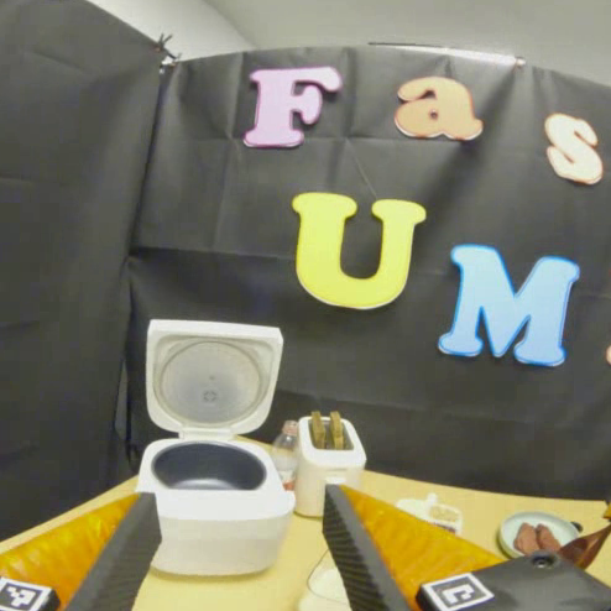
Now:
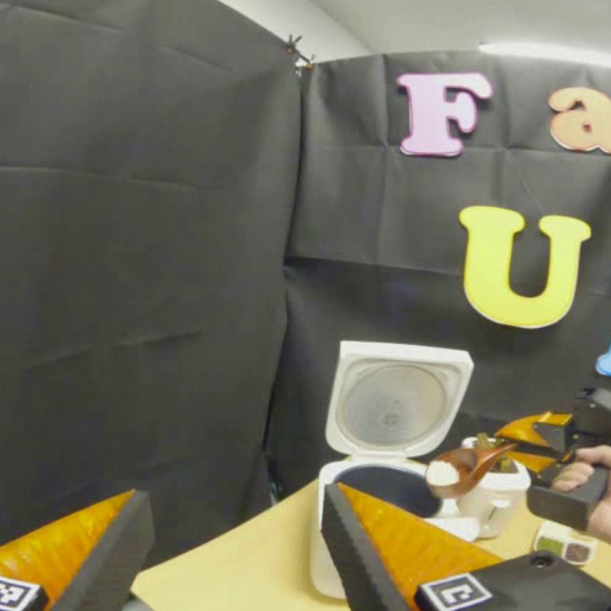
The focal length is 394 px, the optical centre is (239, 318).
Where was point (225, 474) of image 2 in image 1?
[83, 461]
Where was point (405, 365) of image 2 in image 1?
[214, 341]
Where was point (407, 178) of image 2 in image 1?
[247, 169]
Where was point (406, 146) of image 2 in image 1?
[249, 138]
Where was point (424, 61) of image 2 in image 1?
[281, 57]
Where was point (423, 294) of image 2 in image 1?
[259, 279]
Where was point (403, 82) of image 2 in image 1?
[256, 77]
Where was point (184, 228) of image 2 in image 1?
[24, 221]
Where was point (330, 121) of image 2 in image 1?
[182, 117]
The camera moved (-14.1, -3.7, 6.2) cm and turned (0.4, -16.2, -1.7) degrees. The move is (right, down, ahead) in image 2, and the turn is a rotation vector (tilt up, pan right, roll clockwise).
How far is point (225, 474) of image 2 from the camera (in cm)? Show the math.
In image 1: (83, 461)
Lens distortion: too large to triangulate
Depth: about 114.7 cm
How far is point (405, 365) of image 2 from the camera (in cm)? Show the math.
In image 1: (214, 341)
Lens distortion: too large to triangulate
Depth: about 65.3 cm
